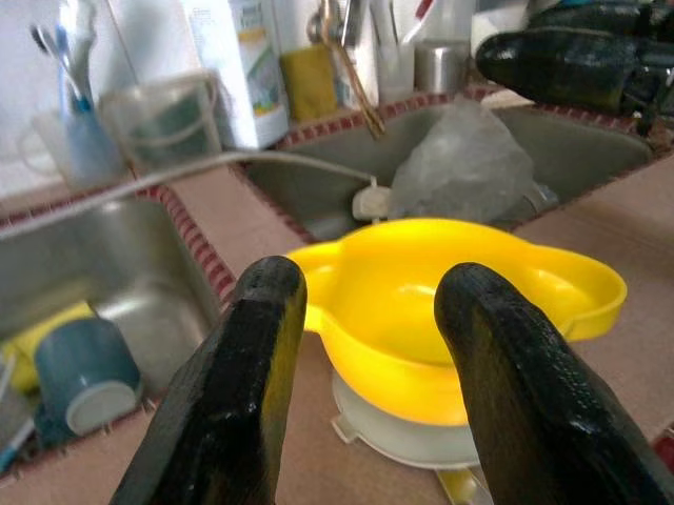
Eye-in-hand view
The camera sees the point at <80, 270> at a depth of 48.0 centimeters.
The camera sees the point at <437, 249> at a depth of 22.7 centimeters.
Looking at the point at <590, 286> and the point at <79, 368>, the camera sits closer to the point at <590, 286>.
Behind the point at <574, 408>, at a greater camera distance, sits the point at <43, 363>, by 33.9 centimeters.
